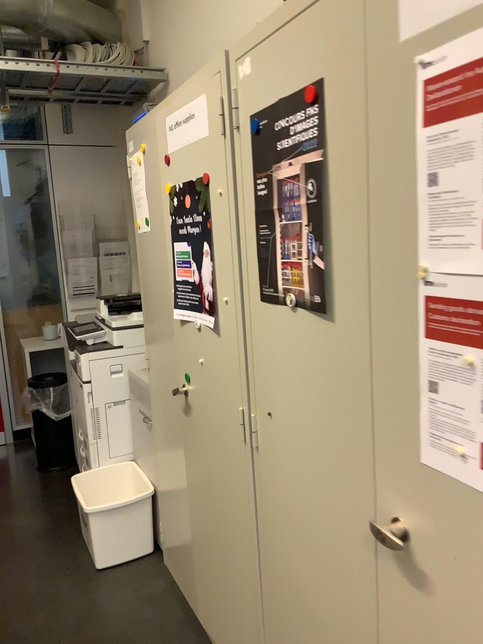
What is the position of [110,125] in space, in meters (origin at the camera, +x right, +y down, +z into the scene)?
(-1.01, -1.47, 4.17)

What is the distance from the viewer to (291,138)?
1041 mm

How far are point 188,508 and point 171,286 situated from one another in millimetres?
813

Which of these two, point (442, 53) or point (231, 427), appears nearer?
point (442, 53)

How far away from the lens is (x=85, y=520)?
243 cm

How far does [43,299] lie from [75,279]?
0.32m

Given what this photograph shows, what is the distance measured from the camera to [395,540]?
90cm

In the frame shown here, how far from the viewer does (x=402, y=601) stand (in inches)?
35.9

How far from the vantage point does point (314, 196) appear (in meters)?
1.02

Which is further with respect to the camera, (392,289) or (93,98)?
(93,98)

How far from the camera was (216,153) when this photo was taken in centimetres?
137

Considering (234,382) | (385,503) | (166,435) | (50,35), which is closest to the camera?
(385,503)

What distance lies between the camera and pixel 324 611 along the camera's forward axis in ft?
3.82

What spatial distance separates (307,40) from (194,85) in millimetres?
543

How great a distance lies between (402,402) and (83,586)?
6.52 feet

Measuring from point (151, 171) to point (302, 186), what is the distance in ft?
3.37

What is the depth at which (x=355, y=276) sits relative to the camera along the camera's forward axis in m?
0.93

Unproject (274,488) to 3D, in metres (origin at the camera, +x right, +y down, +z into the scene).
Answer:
(0.08, 0.42, 1.31)

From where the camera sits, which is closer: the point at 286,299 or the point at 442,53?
the point at 442,53

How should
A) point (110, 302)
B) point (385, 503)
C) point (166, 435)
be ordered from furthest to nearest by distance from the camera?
point (110, 302) > point (166, 435) > point (385, 503)

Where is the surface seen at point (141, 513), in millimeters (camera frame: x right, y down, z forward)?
(-452, 900, 2426)

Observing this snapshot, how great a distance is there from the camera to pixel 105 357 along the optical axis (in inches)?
107

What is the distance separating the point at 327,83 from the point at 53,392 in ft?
10.2
